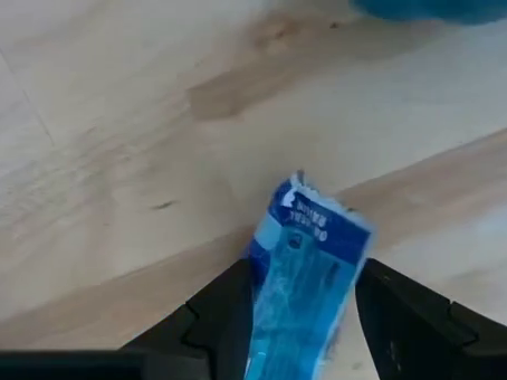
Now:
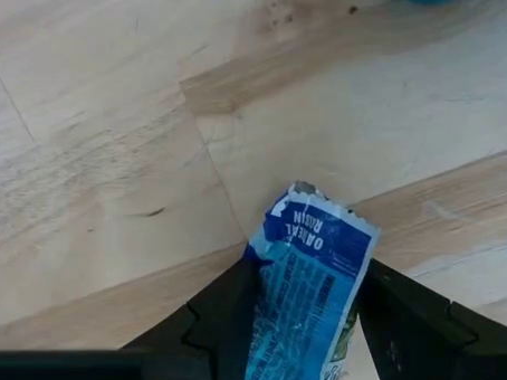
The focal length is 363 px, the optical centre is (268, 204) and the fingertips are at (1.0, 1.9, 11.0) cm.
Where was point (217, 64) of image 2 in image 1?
[217, 74]
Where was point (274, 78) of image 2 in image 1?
[268, 86]
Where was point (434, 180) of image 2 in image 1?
[408, 170]
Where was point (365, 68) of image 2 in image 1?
[347, 75]
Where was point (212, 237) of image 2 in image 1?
[217, 224]
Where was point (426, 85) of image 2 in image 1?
[399, 89]
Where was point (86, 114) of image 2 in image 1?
[101, 120]
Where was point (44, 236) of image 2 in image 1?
[63, 230]
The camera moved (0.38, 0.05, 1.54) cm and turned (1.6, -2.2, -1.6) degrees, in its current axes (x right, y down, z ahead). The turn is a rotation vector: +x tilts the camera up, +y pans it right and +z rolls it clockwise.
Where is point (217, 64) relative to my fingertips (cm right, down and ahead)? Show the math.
In image 1: (217, 74)
Lens distortion: small
With the camera's turn undone = (217, 74) rotated by (-1.6, 2.2, 1.6) degrees = (235, 85)
Parallax in y = 85 - 64 = 21 px
Pixels from centre = 85 - 204 = -119 px
Depth = (focal length × move down - pixels from centre × move ahead) / parallax = (363 × 0.05 - (-119) × 1.54) / 21 = (18.15 - (-183.26)) / 21 = 201.41 / 21 = 9.6 cm
Right of the camera = (x - centre x) × depth / focal length = (217 - 268) × 9.6 / 363 = -1.3 cm
Down from the camera = (y - centre y) × depth / focal length = (64 - 204) × 9.6 / 363 = -3.7 cm
From the fingertips = (right, down, depth) - fingertips = (-1.3, -3.7, 9.6) - (1.0, 1.9, 11.0) = (-2.3, -5.6, -1.4) cm
Between the fingers? no
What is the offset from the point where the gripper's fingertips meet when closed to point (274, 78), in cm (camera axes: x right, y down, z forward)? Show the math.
In image 1: (268, 86)
Lens distortion: small
With the camera's turn undone = (268, 86) rotated by (-1.6, 2.2, 1.6) degrees = (285, 97)
Parallax in y = 97 - 78 = 19 px
Pixels from centre = 97 - 204 = -107 px
Depth = (focal length × move down - pixels from centre × move ahead) / parallax = (363 × 0.05 - (-107) × 1.54) / 19 = (18.15 - (-164.78)) / 19 = 182.93 / 19 = 9.6 cm
Right of the camera = (x - centre x) × depth / focal length = (274 - 268) × 9.6 / 363 = 0.2 cm
Down from the camera = (y - centre y) × depth / focal length = (78 - 204) × 9.6 / 363 = -3.3 cm
From the fingertips = (right, down, depth) - fingertips = (0.2, -3.3, 9.6) - (1.0, 1.9, 11.0) = (-0.8, -5.2, -1.4) cm
Between the fingers? no
